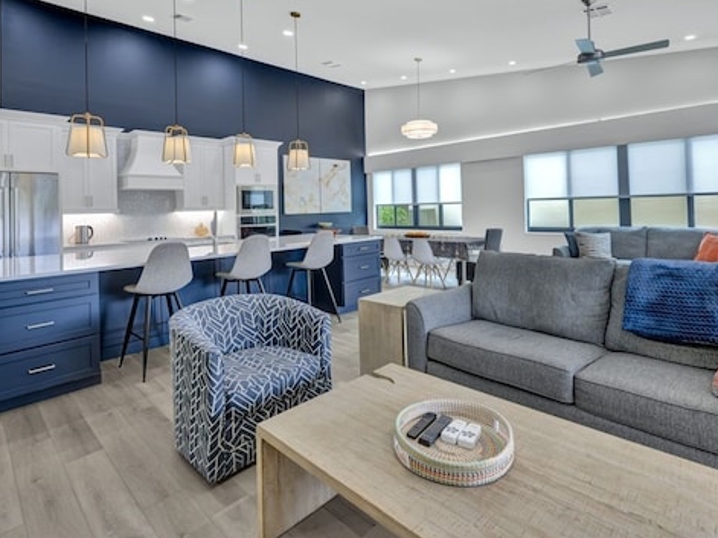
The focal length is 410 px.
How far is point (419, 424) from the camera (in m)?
1.422
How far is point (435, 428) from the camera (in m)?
1.372
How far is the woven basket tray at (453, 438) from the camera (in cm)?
128.0
